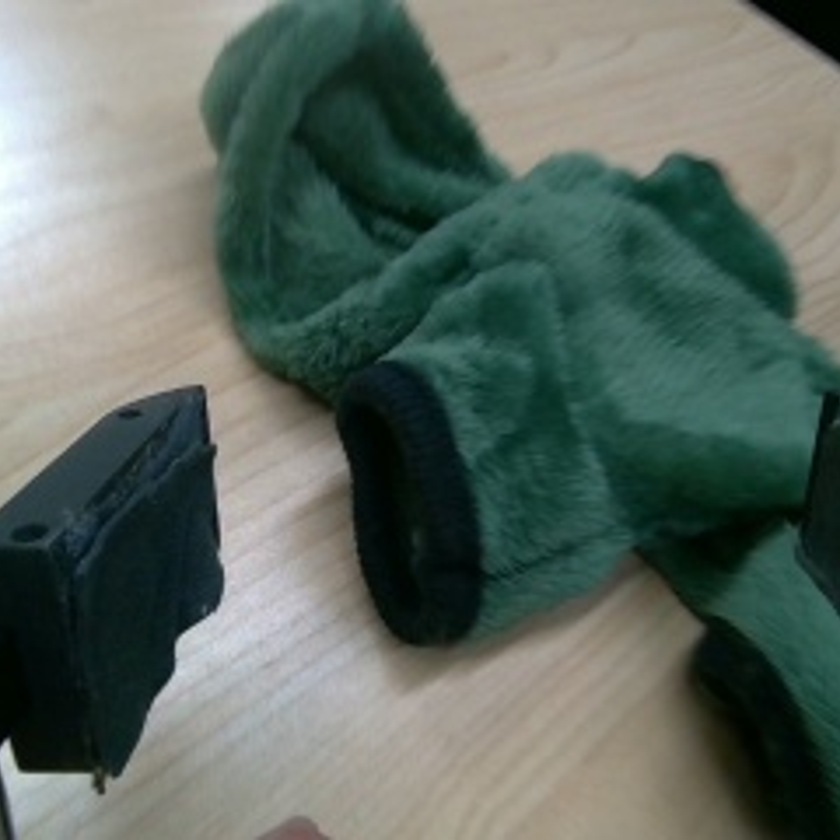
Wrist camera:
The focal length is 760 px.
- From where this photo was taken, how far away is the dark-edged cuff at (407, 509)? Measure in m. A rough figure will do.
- 0.15m
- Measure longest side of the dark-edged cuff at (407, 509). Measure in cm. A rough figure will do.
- 5cm
